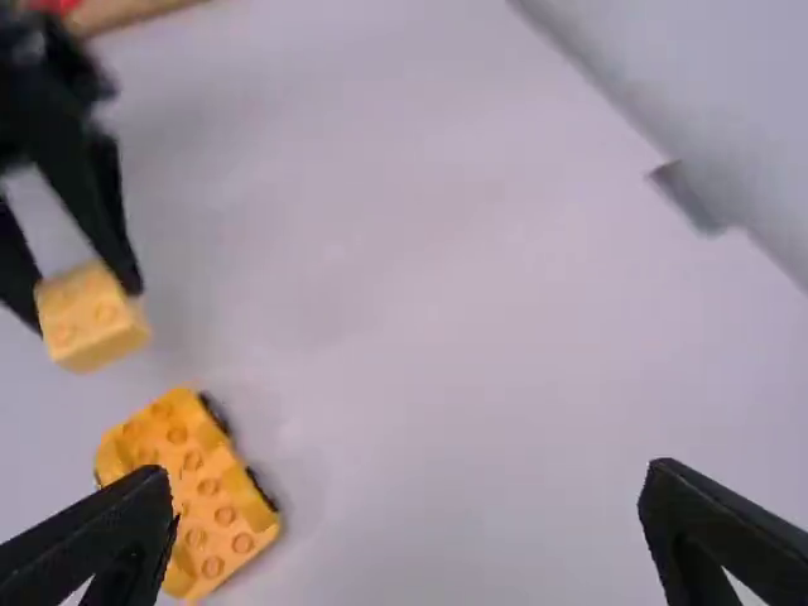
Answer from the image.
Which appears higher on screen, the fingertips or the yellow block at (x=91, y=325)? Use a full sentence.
In the image, the yellow block at (x=91, y=325) appears higher than the fingertips.
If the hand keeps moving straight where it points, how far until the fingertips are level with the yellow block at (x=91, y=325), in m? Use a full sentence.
To be level with the yellow block at (x=91, y=325), the gripper must still advance 0.110 m.
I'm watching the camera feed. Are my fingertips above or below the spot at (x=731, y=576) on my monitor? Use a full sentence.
The fingertips appear above the spot at (x=731, y=576) in the shot.
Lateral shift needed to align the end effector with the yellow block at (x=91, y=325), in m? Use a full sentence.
Lining my fingers up with the yellow block at (x=91, y=325) takes a sideways move of 0.132 m to the left.
